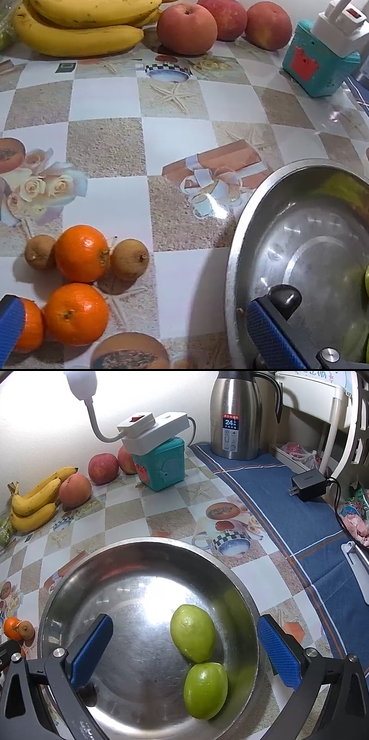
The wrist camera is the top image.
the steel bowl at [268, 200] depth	19 centimeters.
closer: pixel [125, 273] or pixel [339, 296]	Pixel [125, 273].
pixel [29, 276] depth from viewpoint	16 centimeters.
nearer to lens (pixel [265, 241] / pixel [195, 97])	Pixel [265, 241].
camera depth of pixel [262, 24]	33 centimeters.
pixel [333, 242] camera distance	22 centimeters.
